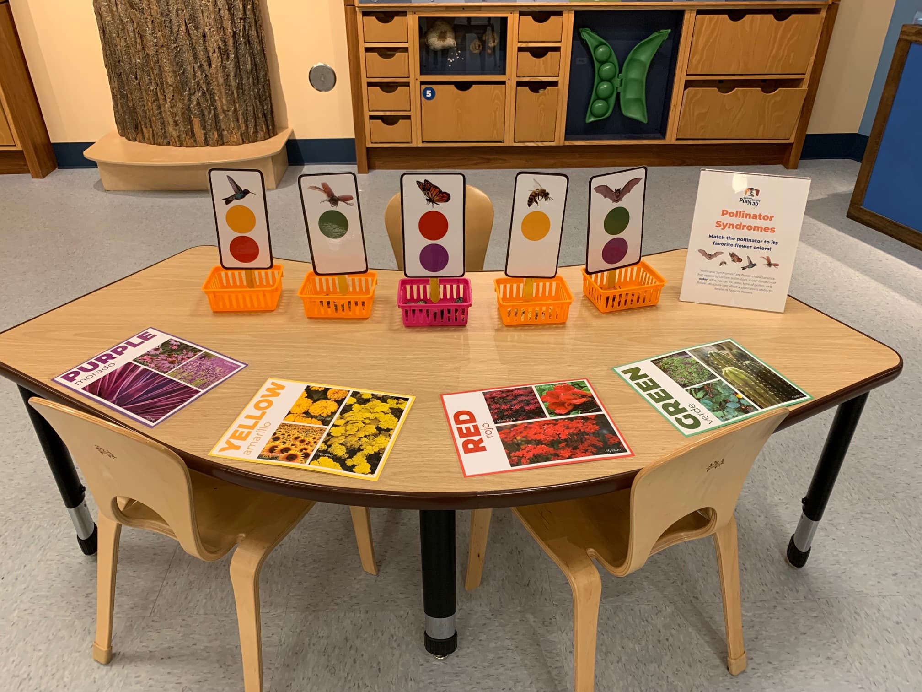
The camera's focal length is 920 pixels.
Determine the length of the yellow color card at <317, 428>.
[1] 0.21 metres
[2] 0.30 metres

2

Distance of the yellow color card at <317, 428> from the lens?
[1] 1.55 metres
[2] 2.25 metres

1

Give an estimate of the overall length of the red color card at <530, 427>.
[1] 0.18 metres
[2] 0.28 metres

2

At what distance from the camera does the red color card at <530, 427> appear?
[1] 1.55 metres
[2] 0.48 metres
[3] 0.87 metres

1

